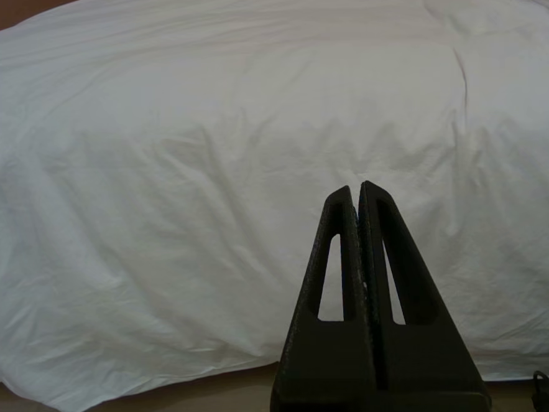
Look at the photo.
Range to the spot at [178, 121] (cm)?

53.1 centimeters.

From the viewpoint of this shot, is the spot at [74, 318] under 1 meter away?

yep

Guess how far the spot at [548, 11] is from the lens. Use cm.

The depth is 64.5 centimeters.

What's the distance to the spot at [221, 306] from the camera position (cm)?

It's 57.8 centimeters away.

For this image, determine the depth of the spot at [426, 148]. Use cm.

47.3 centimeters from the camera.

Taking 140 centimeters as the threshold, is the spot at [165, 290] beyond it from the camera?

nope

